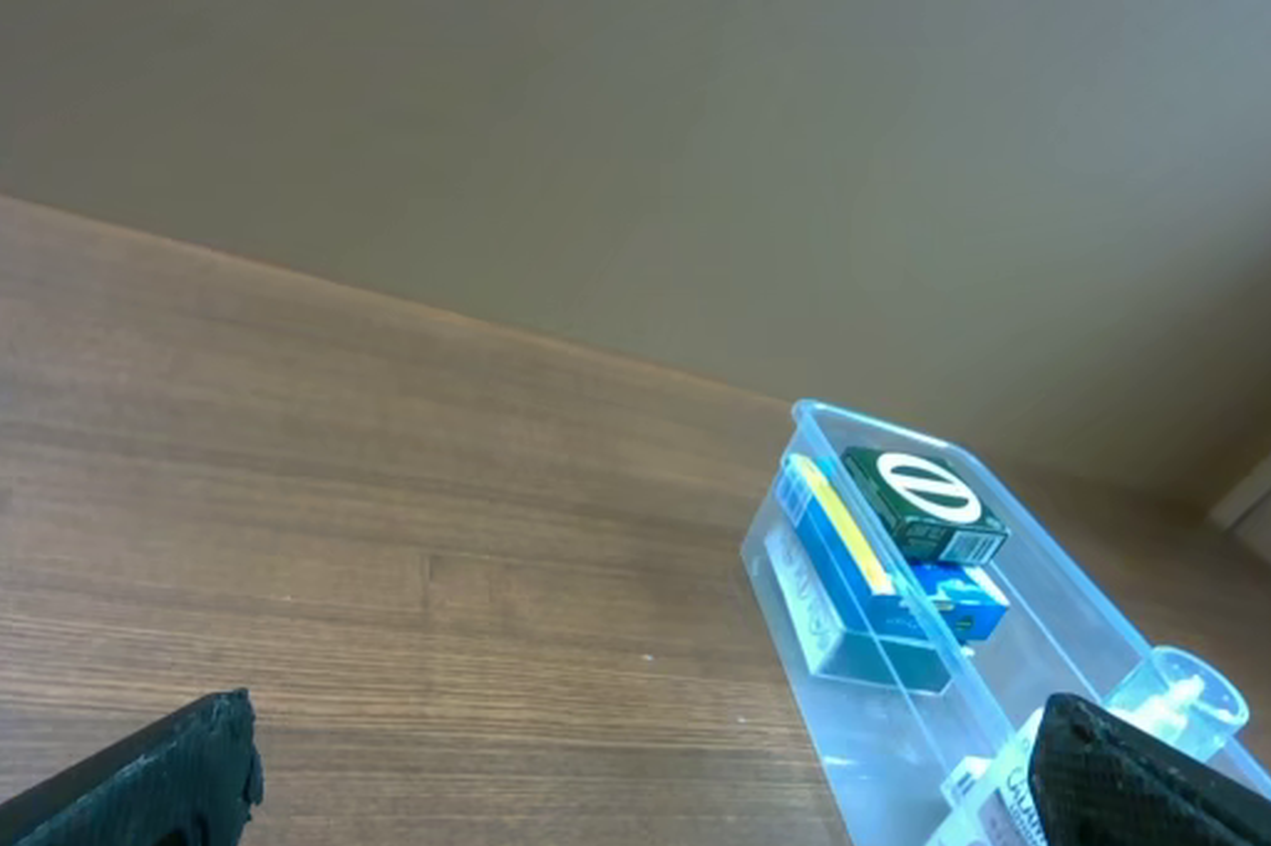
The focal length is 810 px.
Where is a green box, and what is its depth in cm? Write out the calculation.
Location: (942, 524)
Edges: (873, 450), (976, 564)
Apparent size = sqrt((976 - 873)**2 + (564 - 450)**2) = 154 px
True size ~ 7.5 cm
Distance = focal length * true size / apparent size = 810 * 7.5 / 154 = 39.4 cm
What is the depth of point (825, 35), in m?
0.546
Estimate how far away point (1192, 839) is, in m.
0.068
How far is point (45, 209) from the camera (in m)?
0.495
